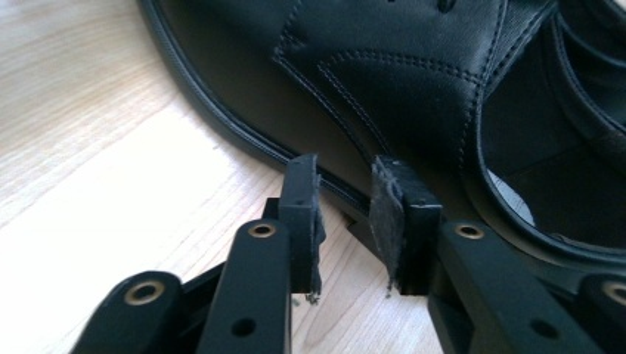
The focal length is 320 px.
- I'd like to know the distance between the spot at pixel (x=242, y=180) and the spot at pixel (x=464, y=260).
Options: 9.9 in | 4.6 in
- 4.6 in
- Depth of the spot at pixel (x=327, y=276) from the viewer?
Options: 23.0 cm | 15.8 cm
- 15.8 cm
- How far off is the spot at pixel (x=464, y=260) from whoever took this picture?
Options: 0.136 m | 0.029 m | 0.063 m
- 0.063 m
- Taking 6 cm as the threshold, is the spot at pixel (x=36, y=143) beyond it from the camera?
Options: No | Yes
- Yes
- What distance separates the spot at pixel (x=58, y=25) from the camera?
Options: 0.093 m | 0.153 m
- 0.153 m
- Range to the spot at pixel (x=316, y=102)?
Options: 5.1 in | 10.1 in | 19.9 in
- 5.1 in
